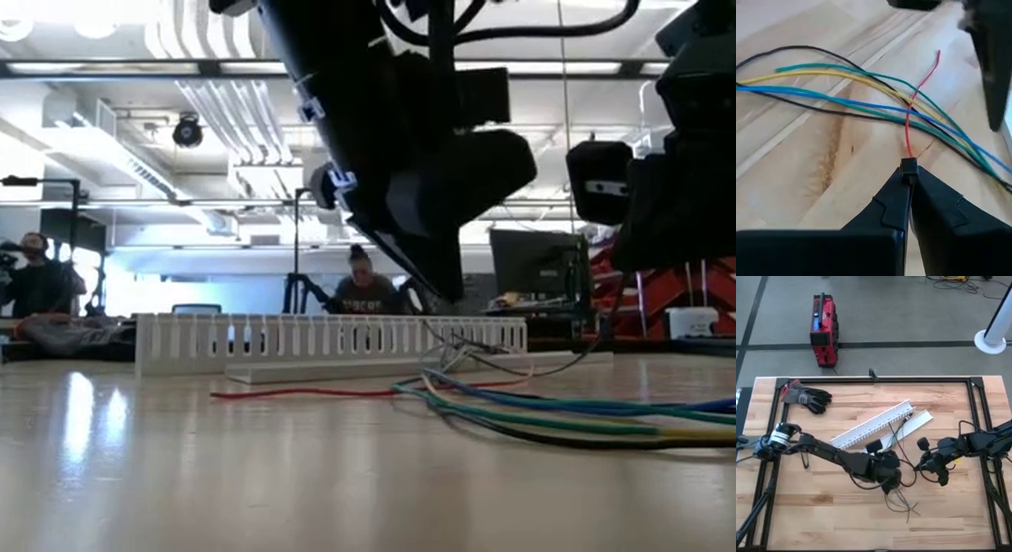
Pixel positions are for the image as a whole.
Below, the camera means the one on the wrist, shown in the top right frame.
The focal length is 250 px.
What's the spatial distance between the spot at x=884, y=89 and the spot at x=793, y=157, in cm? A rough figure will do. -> 11 centimetres
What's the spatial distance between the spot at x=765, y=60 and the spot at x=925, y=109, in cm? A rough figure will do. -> 15 centimetres
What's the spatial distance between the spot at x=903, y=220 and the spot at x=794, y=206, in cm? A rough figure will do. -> 11 centimetres
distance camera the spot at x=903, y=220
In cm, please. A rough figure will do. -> 6 centimetres
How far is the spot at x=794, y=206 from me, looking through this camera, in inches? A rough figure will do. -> 6 inches
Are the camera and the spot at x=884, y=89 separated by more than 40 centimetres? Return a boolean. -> False
